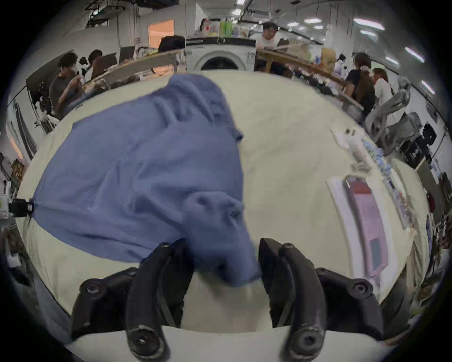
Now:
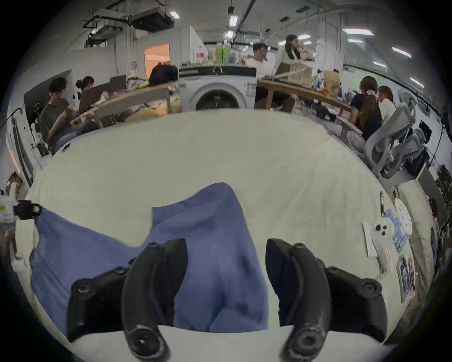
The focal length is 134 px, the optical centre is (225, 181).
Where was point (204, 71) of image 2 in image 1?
[209, 40]
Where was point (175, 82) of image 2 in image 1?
[182, 50]
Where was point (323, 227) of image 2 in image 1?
[290, 115]
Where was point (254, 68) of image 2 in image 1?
[254, 40]
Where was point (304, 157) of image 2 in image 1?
[283, 92]
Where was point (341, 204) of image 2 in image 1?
[310, 114]
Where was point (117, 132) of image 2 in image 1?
[131, 85]
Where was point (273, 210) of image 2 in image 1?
[249, 101]
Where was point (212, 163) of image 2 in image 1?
hidden
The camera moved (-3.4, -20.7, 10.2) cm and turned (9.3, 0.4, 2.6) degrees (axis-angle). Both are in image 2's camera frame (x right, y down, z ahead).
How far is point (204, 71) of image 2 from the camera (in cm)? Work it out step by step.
Same point in image 1: (209, 40)
Lens distortion: too large to triangulate
Depth ≈ 73.3 cm
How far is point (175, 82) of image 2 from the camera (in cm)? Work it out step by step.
Same point in image 1: (182, 50)
Lens distortion: too large to triangulate
Depth ≈ 72.8 cm
